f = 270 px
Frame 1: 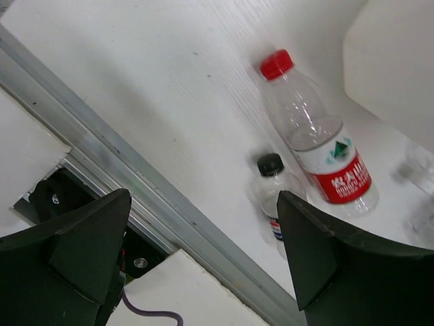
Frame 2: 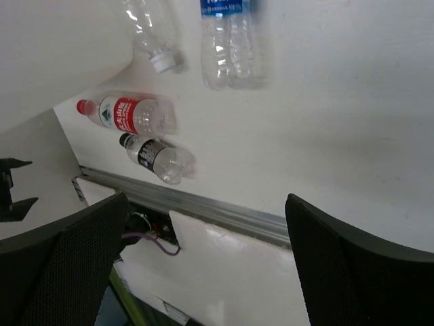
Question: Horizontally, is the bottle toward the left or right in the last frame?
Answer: left

